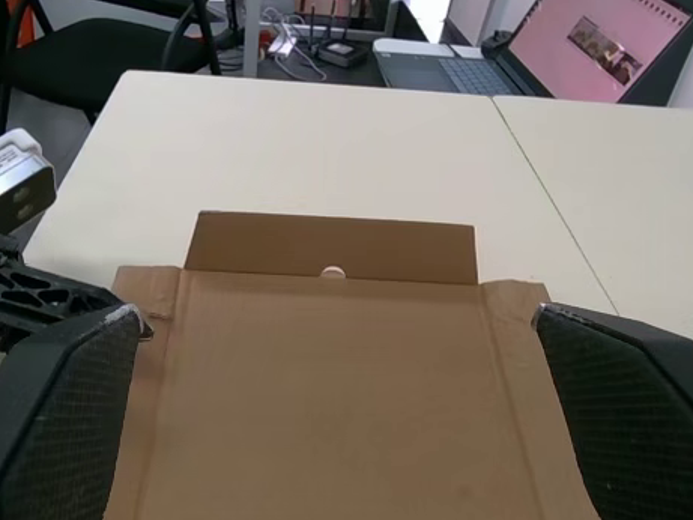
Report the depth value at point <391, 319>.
roughly 35.7 cm
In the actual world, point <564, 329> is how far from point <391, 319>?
roughly 25.9 cm
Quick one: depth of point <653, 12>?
roughly 92.7 cm
